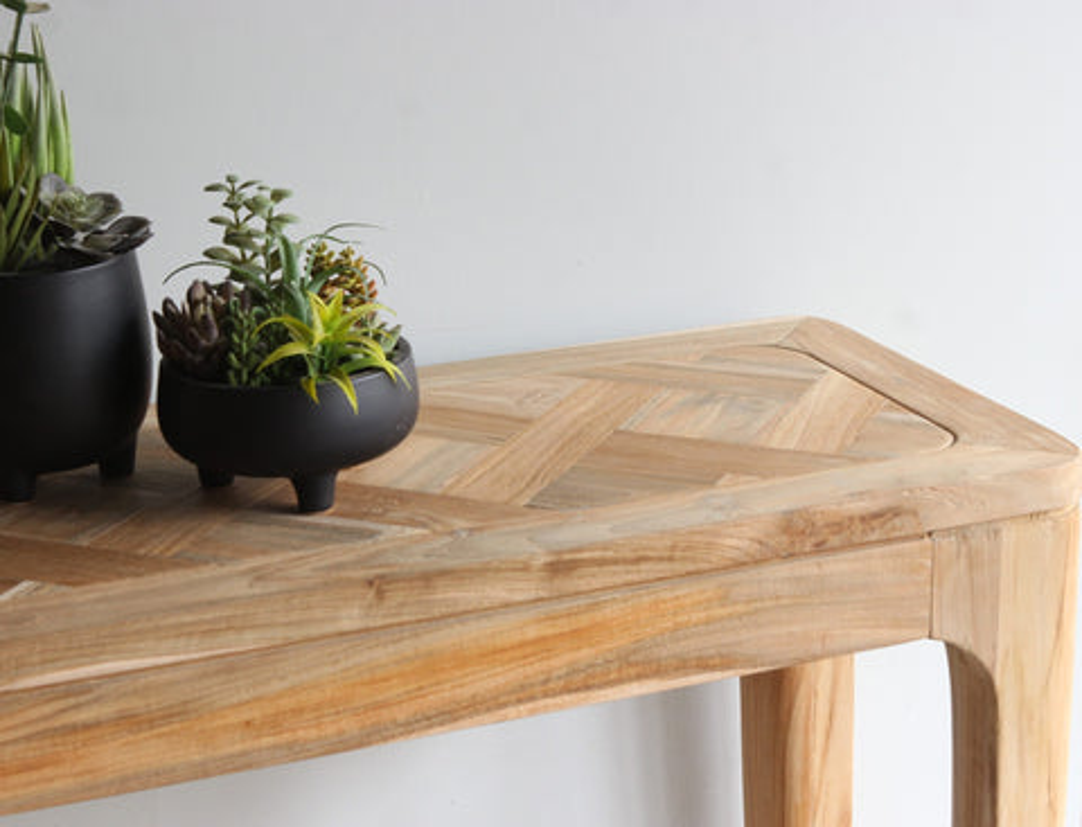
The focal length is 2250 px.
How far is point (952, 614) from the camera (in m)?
1.468
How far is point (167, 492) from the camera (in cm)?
147.1
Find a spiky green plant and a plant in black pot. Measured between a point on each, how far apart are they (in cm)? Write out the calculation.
Spiky green plant: at (332, 345), depth ≈ 141.4 cm
Plant in black pot: at (280, 354), depth ≈ 138.6 cm
Difference in the image plane ≈ 3.0 cm
Depth difference = 141.4 - 138.6 = 2.8 cm
Straight-line distance = √(difference in the image plane² + depth difference²) = √(3.0² + 2.8²) = 4.1 cm
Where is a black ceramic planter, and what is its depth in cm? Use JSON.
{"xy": [287, 427], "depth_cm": 139.2}
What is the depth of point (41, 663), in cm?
128.2
